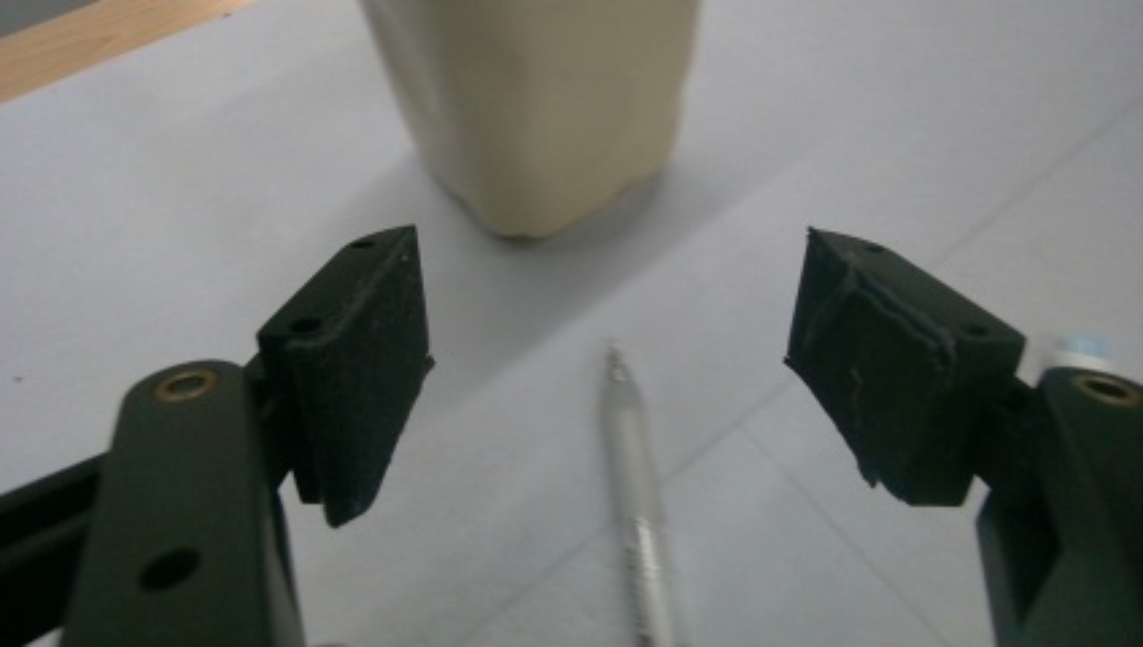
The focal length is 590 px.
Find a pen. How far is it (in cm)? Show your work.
Pixel: (634, 497)
Edges: (613, 500), (659, 494)
Apparent size = sqrt((659 - 613)**2 + (500 - 494)**2) = 46 px
Physical size ~ 1.3 cm
Depth = focal length * physical size / apparent size = 590 * 1.3 / 46 = 16.7 cm
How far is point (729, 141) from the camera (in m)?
0.23
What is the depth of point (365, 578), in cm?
15.6
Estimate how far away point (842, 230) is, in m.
0.20
